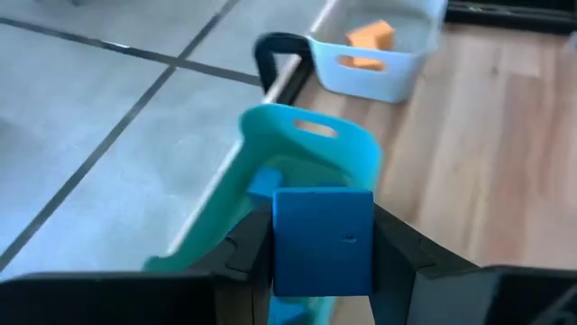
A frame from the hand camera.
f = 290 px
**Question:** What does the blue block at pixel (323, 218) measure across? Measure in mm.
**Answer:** 28 millimetres.

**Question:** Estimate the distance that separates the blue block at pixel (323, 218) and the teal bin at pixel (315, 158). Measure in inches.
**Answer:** 9.5 inches.

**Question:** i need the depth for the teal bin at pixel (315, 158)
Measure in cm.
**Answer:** 32.4 centimetres.

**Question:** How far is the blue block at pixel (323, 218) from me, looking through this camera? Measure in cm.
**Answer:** 8.5 centimetres.

